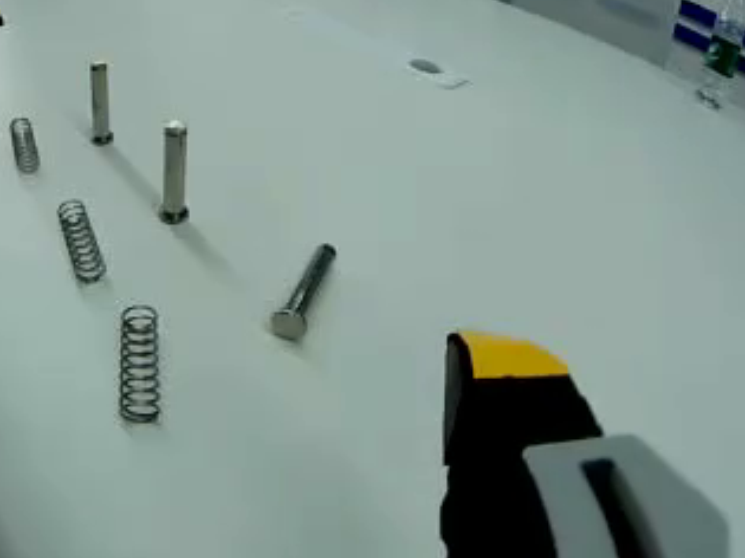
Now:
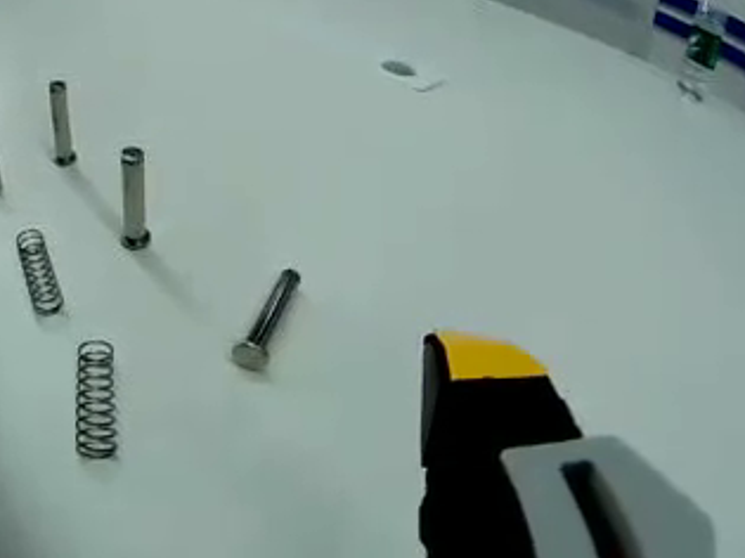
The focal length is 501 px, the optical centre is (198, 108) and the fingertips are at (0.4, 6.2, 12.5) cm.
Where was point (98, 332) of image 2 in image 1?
[140, 299]
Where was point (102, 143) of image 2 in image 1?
[140, 125]
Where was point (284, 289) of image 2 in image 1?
[321, 263]
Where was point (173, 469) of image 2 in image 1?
[209, 434]
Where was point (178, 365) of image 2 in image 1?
[216, 333]
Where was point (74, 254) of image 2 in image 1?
[114, 226]
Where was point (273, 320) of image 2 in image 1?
[310, 291]
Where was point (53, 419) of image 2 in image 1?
[93, 383]
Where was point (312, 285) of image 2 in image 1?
[344, 262]
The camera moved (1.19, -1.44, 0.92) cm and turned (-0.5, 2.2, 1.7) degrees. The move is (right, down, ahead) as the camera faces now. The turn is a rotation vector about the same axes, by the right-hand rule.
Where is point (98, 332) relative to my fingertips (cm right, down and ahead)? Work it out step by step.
Same point in image 1: (140, 299)
Lens distortion: too large to triangulate
Depth ≈ 21.0 cm
Right of the camera ≈ -4.6 cm
Down from the camera ≈ 10.3 cm
Offset = (right, down, depth) − fingertips = (-4.6, 10.3, 21.0) − (0.4, 6.2, 12.5) = (-5.0, 4.1, 8.5) cm
Between the fingers? no
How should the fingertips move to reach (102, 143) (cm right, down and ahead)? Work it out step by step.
Same point in image 1: (140, 125)
Lens distortion: small
Without the rotation = (140, 125) rotated by (0.5, -2.2, -1.7) degrees = (121, 123)
Shift in y = 123 − 143 = -20 px
Pixels from centre = 123 − 108 = 15 px
Depth = (focal length × move down − pixels from centre × move ahead) ÷ shift = (501 × (-1.44) − 15 × 0.92) ÷ (-20) = (-721.44 − 13.8) ÷ (-20) = -735.24 ÷ (-20) = 36.8 cm
Right of the camera = (x − centre x) × depth ÷ focal length = (102 − 198) × 36.8 ÷ 501 = -7.1 cm
Down from the camera = (y − centre y) × depth ÷ focal length = (143 − 108) × 36.8 ÷ 501 = 2.6 cm
Offset = (right, down, depth) − fingertips = (-7.1, 2.6, 36.8) − (0.4, 6.2, 12.5) = (-7.5, -3.6, 24.3) cm
Between the fingers? no
